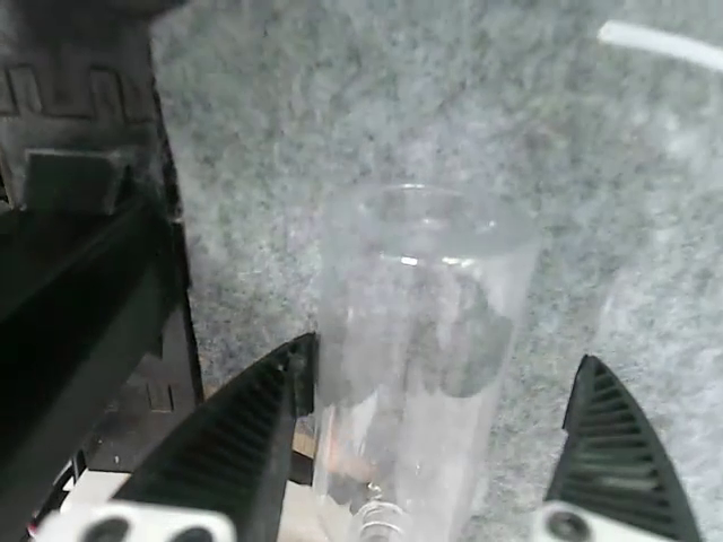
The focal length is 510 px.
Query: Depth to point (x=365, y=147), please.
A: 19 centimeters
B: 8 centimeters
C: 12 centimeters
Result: C
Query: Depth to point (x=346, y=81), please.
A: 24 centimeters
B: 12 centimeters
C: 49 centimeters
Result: B
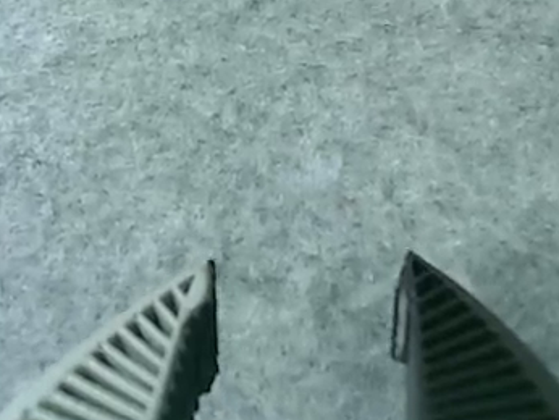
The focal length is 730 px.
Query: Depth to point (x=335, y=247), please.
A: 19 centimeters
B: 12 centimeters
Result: A
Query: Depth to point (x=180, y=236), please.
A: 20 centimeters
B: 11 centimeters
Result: A
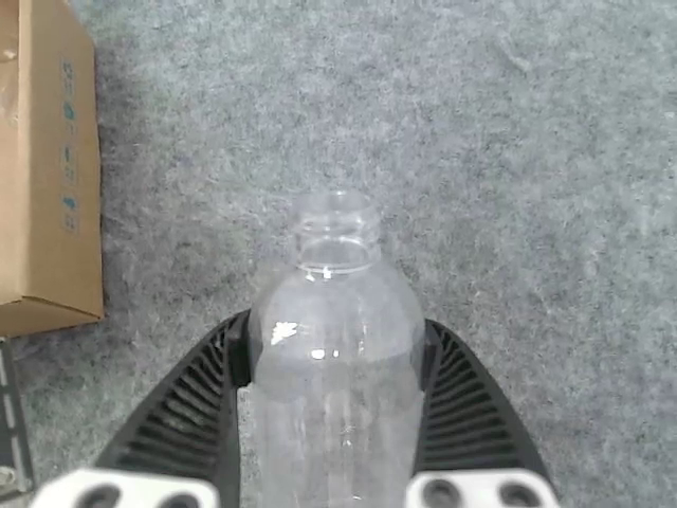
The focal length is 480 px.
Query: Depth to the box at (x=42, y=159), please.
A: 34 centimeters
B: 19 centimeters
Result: B
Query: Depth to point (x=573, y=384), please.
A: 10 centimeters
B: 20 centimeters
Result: B
